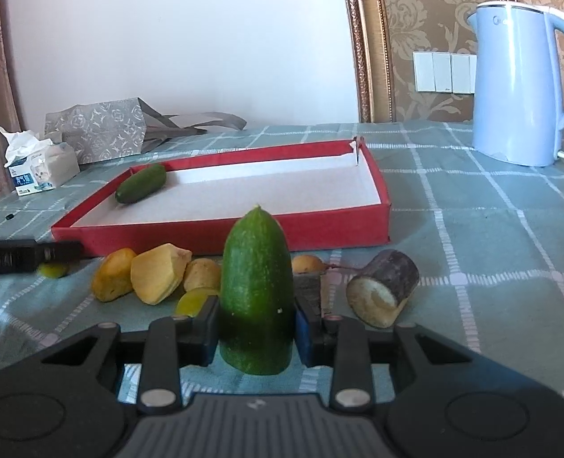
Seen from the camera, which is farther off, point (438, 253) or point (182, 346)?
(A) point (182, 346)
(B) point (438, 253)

(B) point (438, 253)

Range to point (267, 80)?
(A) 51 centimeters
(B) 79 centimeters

(B) 79 centimeters

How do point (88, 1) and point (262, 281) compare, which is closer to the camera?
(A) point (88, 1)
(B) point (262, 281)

(B) point (262, 281)

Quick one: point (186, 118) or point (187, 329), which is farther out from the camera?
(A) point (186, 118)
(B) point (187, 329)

(A) point (186, 118)

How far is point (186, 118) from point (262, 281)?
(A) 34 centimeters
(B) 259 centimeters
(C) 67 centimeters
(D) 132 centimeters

(C) 67 centimeters

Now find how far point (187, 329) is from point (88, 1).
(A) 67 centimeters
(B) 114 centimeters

(B) 114 centimeters

